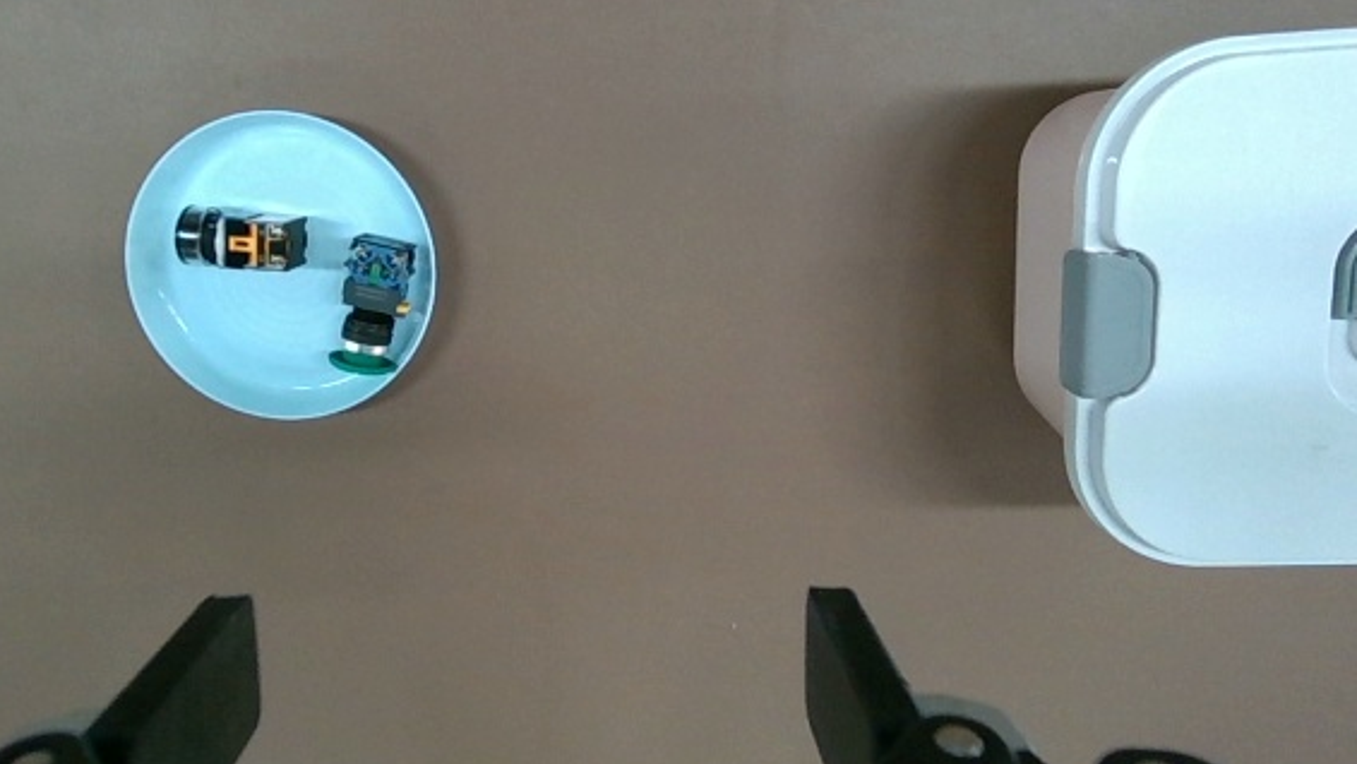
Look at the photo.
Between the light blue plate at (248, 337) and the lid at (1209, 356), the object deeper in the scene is the light blue plate.
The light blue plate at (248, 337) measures 184 mm across.
